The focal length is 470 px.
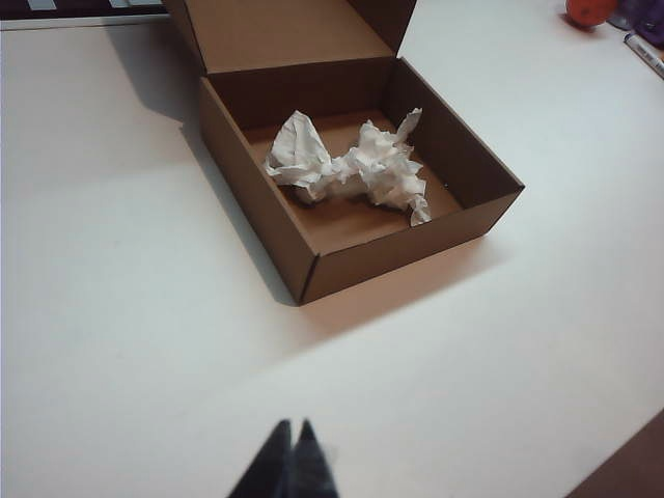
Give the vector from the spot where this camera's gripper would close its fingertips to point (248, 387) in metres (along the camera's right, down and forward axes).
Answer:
(-0.049, 0.048, 0.201)

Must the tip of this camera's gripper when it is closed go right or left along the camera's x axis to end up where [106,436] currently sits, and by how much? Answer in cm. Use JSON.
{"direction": "left", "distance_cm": 12.0}

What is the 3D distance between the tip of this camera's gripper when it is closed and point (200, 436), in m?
0.204

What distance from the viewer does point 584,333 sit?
0.397m

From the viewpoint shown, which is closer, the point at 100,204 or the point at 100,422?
the point at 100,422

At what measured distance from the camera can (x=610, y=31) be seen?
822mm

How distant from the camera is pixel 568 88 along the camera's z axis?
65.1 centimetres

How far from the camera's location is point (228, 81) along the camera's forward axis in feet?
1.262

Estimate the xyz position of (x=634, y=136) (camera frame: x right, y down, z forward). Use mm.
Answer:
(386, -150, 622)

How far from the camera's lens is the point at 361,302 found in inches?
14.03

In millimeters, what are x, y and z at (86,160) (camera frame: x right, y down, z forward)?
(-196, -70, 366)

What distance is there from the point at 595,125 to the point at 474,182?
294 millimetres

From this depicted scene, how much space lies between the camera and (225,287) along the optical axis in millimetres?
333

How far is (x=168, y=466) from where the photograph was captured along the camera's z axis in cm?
26.0

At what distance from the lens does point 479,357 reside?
35.5cm

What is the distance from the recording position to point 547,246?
0.450m

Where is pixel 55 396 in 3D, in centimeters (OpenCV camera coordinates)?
(-16.0, 8.2, 26.5)

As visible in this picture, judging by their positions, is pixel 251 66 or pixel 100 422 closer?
pixel 100 422

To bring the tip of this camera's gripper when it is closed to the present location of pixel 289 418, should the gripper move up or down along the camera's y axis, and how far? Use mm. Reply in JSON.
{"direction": "down", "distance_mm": 66}

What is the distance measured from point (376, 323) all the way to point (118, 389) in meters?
0.174

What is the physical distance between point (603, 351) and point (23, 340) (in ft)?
1.379

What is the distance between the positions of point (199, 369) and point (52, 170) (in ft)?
0.634

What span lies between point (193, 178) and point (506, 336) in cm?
28.1

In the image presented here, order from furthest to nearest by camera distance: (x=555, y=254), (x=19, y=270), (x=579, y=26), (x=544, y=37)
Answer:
(x=579, y=26) → (x=544, y=37) → (x=555, y=254) → (x=19, y=270)

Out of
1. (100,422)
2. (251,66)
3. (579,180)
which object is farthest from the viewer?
(579,180)

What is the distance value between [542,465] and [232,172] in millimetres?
306

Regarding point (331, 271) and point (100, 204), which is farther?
point (100, 204)
